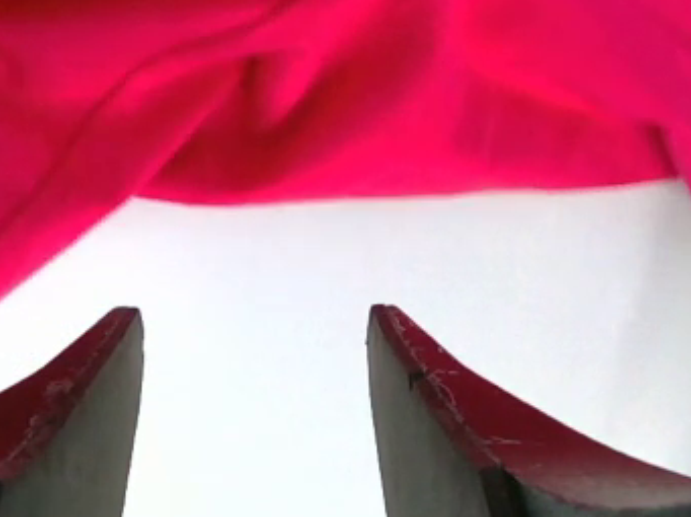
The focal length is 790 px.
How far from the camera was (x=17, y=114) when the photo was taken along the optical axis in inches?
6.85

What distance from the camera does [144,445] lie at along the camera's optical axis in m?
0.264

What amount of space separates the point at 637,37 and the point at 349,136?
0.412ft

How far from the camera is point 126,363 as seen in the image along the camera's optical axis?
12.7 centimetres

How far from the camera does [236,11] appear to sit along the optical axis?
176mm

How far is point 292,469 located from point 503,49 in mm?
171

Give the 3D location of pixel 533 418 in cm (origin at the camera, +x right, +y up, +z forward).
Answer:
(2.2, -1.9, 9.6)

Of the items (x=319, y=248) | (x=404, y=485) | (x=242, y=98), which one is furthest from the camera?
(x=319, y=248)

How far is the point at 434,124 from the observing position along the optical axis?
0.228 m

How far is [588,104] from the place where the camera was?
0.919 feet

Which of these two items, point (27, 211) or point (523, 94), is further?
point (523, 94)

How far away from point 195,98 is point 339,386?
0.457 feet

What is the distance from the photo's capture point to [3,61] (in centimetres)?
17.0

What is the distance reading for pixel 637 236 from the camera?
34.2cm

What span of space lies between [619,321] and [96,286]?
240mm

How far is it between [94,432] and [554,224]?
0.241 metres

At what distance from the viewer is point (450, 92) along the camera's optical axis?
0.754 ft

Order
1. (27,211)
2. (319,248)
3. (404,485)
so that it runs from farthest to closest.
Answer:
(319,248), (27,211), (404,485)

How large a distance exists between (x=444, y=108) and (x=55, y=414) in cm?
16.4

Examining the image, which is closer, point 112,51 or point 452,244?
point 112,51

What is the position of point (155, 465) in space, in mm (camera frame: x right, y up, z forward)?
(-66, -71, 270)

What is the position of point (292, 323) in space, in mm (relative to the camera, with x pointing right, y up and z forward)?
(-18, -22, 271)

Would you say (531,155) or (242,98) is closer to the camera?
(242,98)
